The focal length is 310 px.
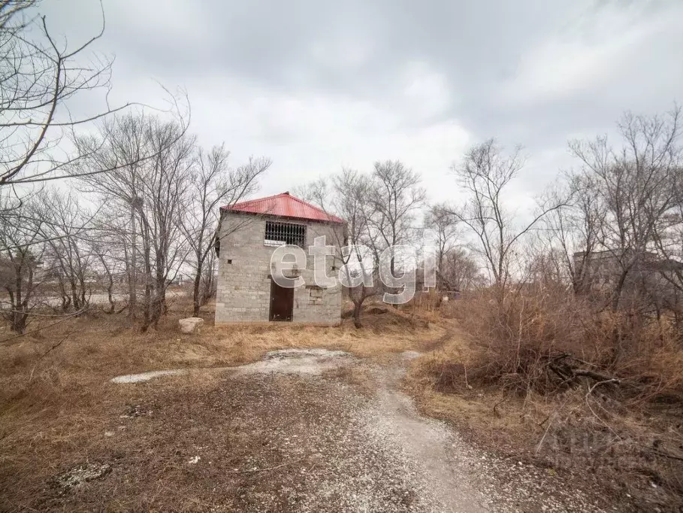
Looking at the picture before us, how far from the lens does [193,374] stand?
6538 mm

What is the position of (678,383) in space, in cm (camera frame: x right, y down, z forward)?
(579, 220, 507)

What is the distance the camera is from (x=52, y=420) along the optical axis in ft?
14.4

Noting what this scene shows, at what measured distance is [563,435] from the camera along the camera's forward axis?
159 inches

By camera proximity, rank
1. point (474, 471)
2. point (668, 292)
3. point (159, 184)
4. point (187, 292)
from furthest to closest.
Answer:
point (187, 292)
point (159, 184)
point (668, 292)
point (474, 471)

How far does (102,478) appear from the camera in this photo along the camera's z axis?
126 inches

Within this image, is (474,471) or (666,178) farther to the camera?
(666,178)

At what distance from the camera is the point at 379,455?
3785 mm

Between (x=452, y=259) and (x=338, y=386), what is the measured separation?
20723 millimetres

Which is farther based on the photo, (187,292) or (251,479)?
(187,292)

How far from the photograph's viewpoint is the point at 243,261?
41.8 ft

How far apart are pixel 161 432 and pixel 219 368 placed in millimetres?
3148

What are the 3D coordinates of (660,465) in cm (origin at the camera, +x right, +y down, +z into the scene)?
(362, 237, 335)

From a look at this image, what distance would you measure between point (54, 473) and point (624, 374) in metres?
8.36

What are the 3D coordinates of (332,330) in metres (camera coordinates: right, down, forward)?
(-0.33, 3.00, 12.52)

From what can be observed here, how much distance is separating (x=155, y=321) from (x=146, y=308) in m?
0.58

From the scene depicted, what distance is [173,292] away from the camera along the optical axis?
14.4 metres

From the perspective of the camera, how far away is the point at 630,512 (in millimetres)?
2769

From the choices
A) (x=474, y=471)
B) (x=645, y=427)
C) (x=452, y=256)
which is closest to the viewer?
(x=474, y=471)

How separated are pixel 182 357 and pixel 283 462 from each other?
5426mm

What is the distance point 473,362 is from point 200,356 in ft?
21.9

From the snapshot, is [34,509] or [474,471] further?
[474,471]

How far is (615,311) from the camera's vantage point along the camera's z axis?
23.1 ft
